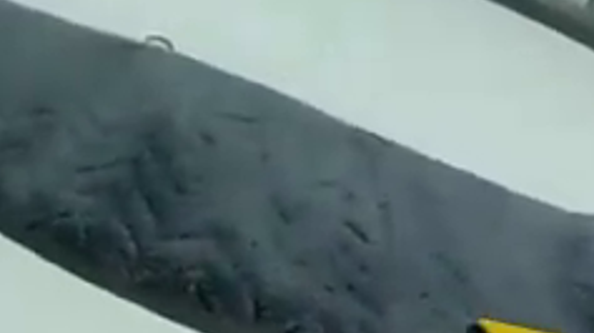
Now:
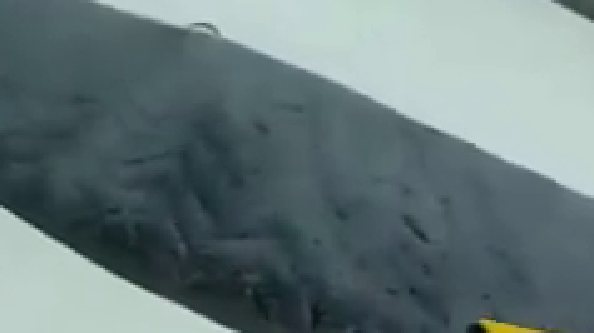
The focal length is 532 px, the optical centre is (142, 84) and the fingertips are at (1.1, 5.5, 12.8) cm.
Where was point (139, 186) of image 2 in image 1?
[92, 192]
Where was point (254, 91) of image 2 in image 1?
[204, 102]
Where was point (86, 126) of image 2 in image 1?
[42, 136]
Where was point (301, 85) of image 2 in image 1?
[252, 97]
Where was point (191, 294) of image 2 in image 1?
[140, 291]
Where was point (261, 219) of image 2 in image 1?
[205, 221]
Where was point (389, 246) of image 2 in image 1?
[329, 246]
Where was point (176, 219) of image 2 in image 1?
[125, 221]
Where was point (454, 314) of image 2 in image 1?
[392, 309]
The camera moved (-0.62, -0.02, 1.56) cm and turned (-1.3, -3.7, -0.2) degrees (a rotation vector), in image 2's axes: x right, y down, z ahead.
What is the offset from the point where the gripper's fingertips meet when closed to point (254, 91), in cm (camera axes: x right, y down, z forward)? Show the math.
In image 1: (204, 102)
Lens distortion: too large to triangulate
Depth ≈ 29.0 cm
Right of the camera = (x - centre x) × depth / focal length = (254 - 142) × 29.0 / 532 = 6.1 cm
Down from the camera = (y - centre y) × depth / focal length = (91 - 84) × 29.0 / 532 = 0.4 cm
From the fingertips = (right, down, depth) - fingertips = (6.1, 0.4, 29.0) - (1.1, 5.5, 12.8) = (5.0, -5.1, 16.2) cm
Would the fingertips close on that exact spot? no
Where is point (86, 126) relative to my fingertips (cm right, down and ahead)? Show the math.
In image 1: (42, 136)
Lens distortion: small
Without the rotation = (42, 136) rotated by (1.3, 3.7, 0.2) degrees = (77, 123)
Disparity in x = 77 - 86 = -9 px, too small to triangulate
Depth ≈ 24.5 cm
Right of the camera = (x - centre x) × depth / focal length = (86 - 142) × 24.5 / 532 = -2.6 cm
Down from the camera = (y - centre y) × depth / focal length = (126 - 84) × 24.5 / 532 = 1.9 cm
From the fingertips = (right, down, depth) - fingertips = (-2.6, 1.9, 24.5) - (1.1, 5.5, 12.8) = (-3.7, -3.6, 11.7) cm
Would the fingertips close on that exact spot? no
